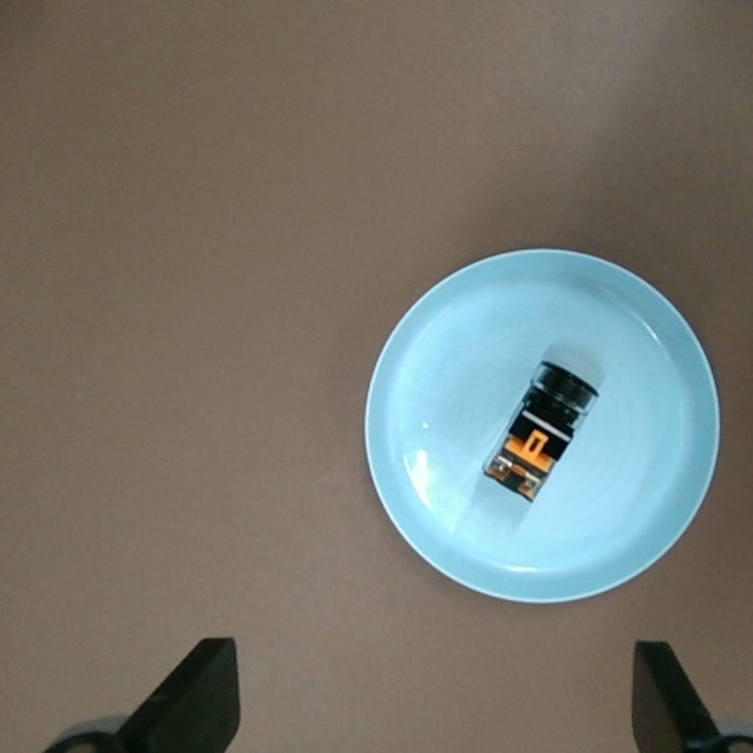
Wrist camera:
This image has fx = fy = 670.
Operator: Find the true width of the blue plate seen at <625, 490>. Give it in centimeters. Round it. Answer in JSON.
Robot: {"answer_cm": 19}
